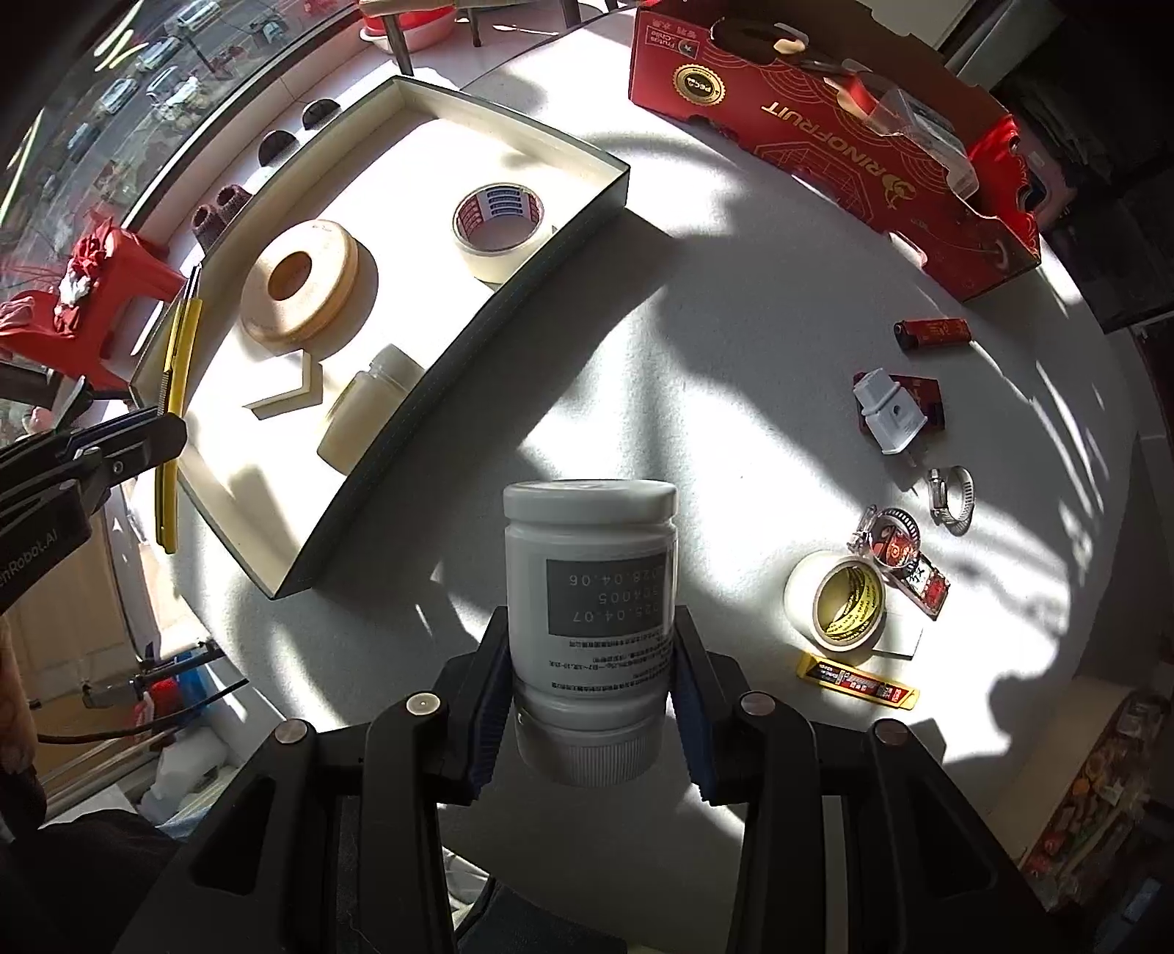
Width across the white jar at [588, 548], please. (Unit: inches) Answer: 1.4 inches
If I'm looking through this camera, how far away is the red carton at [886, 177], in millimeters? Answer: 179 millimeters
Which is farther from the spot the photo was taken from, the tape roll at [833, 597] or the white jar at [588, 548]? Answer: The tape roll
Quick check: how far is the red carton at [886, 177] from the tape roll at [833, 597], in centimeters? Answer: 26.0 centimeters
